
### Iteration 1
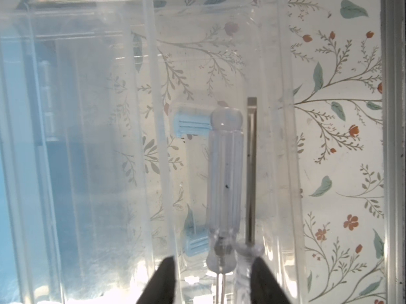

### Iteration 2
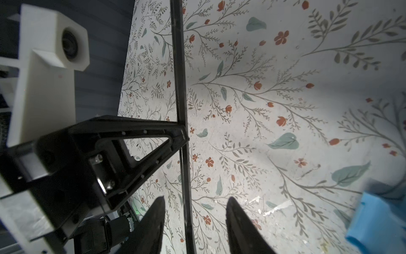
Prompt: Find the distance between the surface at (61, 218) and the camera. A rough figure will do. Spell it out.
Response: Eighty-seven millimetres.

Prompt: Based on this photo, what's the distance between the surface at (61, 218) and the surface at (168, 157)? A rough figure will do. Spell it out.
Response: Seventy-three millimetres.

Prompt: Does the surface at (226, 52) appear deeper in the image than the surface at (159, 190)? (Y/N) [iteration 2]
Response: N.

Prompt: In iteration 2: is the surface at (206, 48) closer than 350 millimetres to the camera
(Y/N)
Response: Y.

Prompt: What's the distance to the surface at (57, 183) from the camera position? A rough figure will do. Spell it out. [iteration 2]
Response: Eighty-nine millimetres.

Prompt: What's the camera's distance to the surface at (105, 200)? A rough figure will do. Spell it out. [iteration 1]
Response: Two hundred twenty-five millimetres.

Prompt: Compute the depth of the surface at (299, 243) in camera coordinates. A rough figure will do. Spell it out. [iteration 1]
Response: Two hundred thirty-seven millimetres.

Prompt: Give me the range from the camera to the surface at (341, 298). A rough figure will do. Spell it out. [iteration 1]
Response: Two hundred forty-two millimetres.

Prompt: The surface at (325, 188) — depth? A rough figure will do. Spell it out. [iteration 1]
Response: Two hundred thirty-four millimetres.

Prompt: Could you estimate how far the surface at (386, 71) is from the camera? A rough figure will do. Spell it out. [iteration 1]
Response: Two hundred twenty-nine millimetres.

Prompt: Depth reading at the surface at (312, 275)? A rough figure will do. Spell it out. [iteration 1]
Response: Two hundred forty millimetres.

